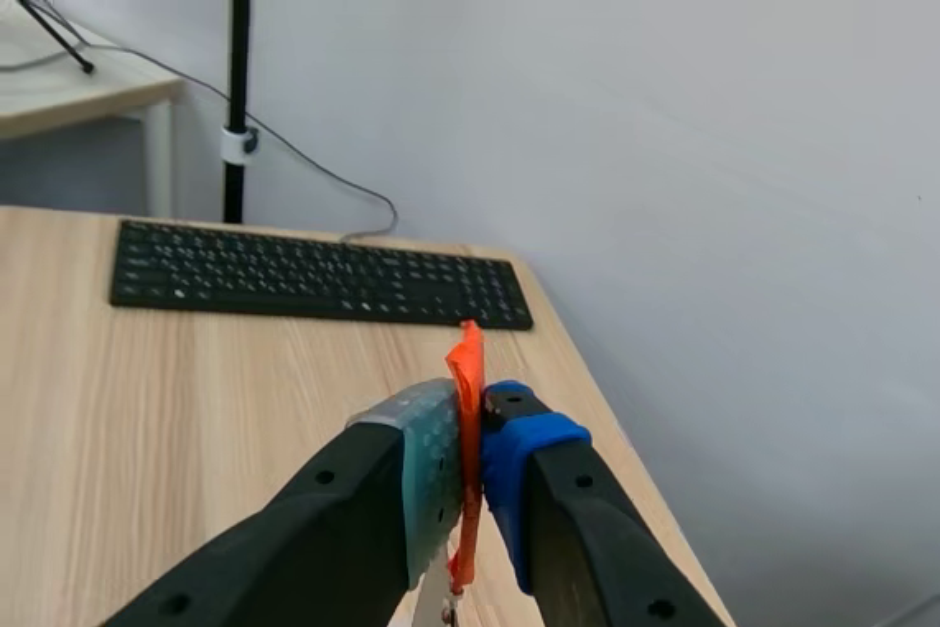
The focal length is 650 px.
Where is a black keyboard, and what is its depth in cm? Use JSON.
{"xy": [170, 267], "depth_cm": 59.2}
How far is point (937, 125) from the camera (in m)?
0.62
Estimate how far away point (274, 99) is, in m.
0.83
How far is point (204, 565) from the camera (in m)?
0.07
